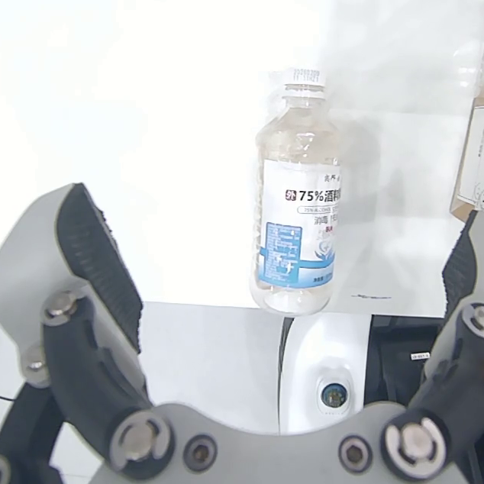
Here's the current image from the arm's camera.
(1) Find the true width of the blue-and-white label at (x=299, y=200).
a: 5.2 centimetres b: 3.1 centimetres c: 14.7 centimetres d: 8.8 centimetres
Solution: a
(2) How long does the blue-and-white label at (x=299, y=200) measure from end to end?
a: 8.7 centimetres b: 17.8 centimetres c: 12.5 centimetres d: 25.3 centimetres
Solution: a
